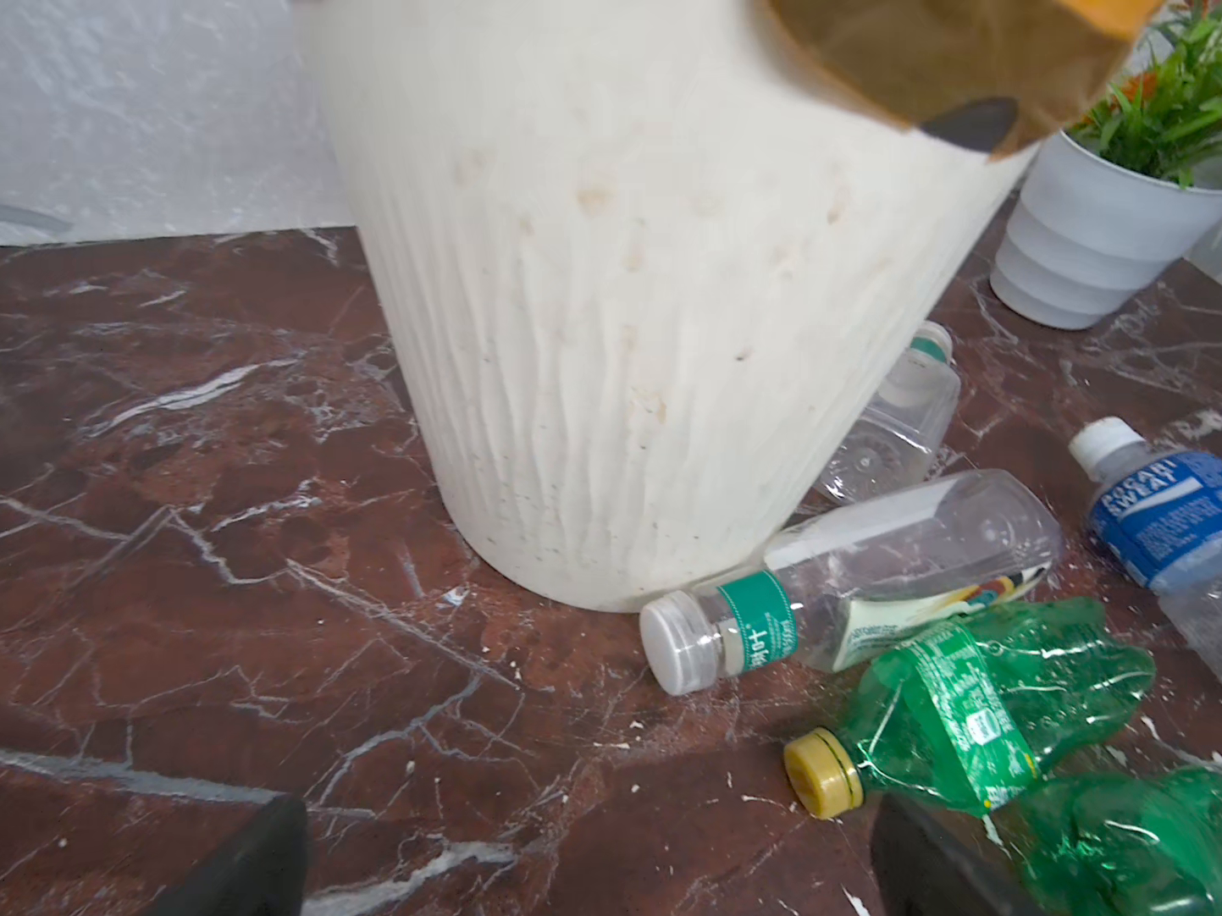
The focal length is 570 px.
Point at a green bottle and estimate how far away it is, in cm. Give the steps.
Location: (1006, 686)
Endpoints: (810, 812), (1105, 626)
Size in pixels = sqrt((1105 - 810)**2 + (812 - 626)**2) = 349 px
Real size ~ 15.0 cm
Depth = focal length * real size / size in pixels = 570 * 15.0 / 349 = 24.5 cm
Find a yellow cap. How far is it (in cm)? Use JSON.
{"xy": [820, 767], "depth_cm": 23.0}
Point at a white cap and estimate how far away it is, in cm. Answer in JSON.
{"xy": [678, 632], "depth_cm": 24.0}
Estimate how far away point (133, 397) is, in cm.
36.1
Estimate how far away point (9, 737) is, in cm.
24.3
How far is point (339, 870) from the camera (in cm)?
22.4
